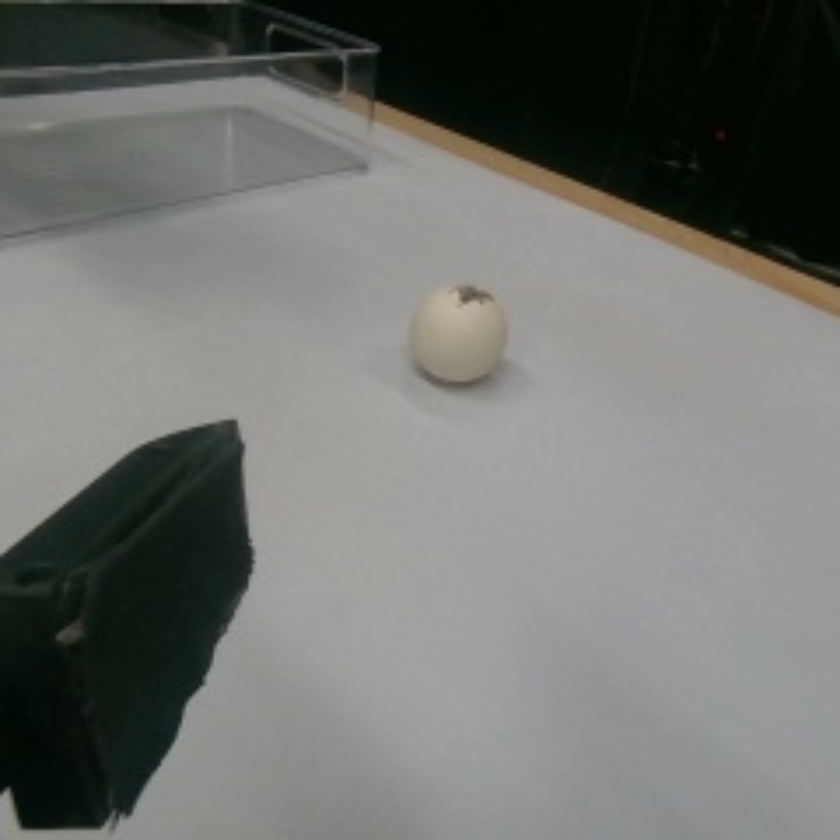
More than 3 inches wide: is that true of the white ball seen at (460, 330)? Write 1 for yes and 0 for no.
0
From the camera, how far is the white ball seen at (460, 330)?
Maybe 29.2 centimetres.
